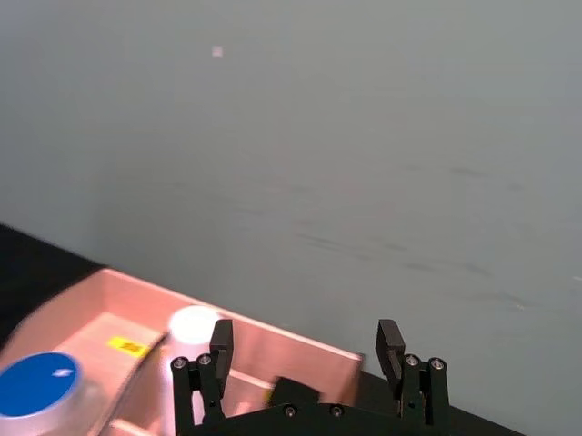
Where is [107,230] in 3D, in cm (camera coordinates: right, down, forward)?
(-29.9, 2.0, 58.9)

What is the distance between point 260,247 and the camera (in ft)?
1.622

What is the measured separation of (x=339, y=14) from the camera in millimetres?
367

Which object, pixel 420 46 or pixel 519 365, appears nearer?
pixel 420 46

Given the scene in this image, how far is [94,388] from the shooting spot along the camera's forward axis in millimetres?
301

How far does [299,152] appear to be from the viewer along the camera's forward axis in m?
0.431

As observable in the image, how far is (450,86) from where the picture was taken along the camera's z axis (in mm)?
353

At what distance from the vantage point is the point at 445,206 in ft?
1.286

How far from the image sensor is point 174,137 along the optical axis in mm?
486

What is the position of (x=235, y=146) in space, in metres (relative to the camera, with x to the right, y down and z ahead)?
(-0.068, -0.092, 0.459)

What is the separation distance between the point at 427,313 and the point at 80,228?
1.852 ft

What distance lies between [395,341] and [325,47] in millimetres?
332

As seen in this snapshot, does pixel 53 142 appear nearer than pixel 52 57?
No

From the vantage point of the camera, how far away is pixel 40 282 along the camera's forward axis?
54.2cm

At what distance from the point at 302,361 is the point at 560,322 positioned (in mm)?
294

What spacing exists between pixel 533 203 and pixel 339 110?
222 mm

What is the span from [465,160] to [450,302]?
6.72 inches

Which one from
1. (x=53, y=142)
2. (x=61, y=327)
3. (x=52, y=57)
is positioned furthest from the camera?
(x=53, y=142)

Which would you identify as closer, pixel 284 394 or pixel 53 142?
pixel 284 394

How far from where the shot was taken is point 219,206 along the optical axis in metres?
0.497

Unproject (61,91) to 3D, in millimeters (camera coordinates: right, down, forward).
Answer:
(-338, -189, 528)

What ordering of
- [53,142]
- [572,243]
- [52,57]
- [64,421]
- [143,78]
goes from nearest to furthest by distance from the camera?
[64,421], [572,243], [143,78], [52,57], [53,142]

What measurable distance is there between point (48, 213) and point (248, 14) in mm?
493
